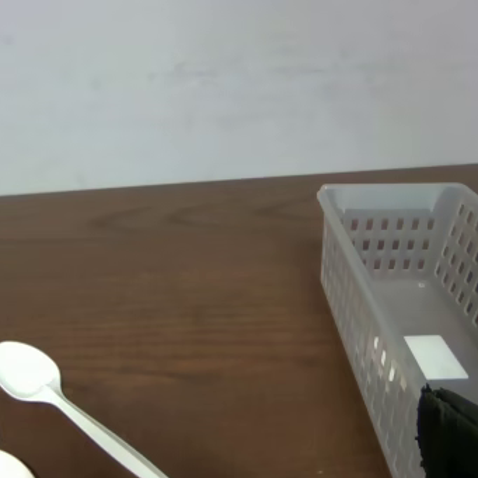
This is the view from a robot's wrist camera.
If the robot's leftward approach in the camera view was meant to end in line with the spoon at (77,412), which error did it make, overshot or stopped short?
stopped short

Where should a robot be, right or left of the spoon at (77,412), to pull it away from the side edge of the picture it's nearest?
right

